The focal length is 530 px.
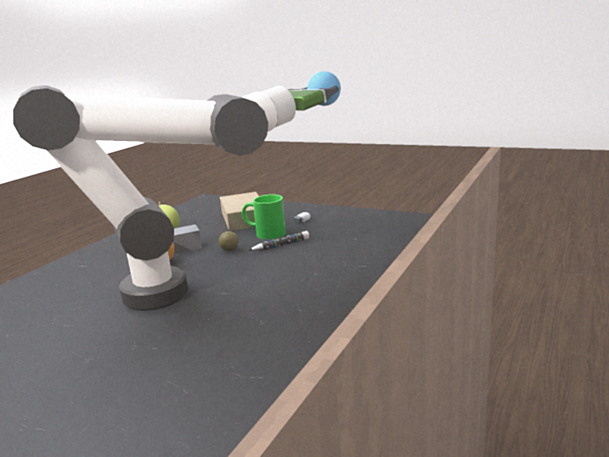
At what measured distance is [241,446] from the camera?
363 mm

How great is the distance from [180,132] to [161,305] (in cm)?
30.4

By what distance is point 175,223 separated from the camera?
49.34 inches

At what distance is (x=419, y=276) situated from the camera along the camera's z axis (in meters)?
0.668

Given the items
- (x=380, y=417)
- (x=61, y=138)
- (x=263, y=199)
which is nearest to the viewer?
(x=380, y=417)

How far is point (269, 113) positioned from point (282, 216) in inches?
14.35

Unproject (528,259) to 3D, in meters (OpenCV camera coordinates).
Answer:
(1.154, 0.159, 2.706)

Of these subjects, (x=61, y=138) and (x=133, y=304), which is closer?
(x=61, y=138)

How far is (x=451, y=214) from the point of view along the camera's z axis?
0.791 metres

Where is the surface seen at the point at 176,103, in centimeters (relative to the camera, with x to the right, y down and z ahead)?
(-20.2, -19.6, 82.6)

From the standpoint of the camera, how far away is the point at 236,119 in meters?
0.821

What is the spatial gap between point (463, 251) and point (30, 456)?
27.40 inches

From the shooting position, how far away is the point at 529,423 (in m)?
1.610

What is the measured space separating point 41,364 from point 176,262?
1.228ft

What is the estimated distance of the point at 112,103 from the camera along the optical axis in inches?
31.59

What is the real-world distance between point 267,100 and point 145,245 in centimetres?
31.8

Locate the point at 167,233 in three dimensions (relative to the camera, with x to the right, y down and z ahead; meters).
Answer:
(-0.234, 0.008, 0.896)

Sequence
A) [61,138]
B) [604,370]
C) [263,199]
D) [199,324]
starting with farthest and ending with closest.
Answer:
[604,370], [263,199], [199,324], [61,138]

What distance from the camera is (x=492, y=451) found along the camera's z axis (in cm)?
151.9

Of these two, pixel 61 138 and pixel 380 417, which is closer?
pixel 380 417

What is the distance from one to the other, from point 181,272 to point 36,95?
1.257 feet

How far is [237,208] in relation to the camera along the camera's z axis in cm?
128.3
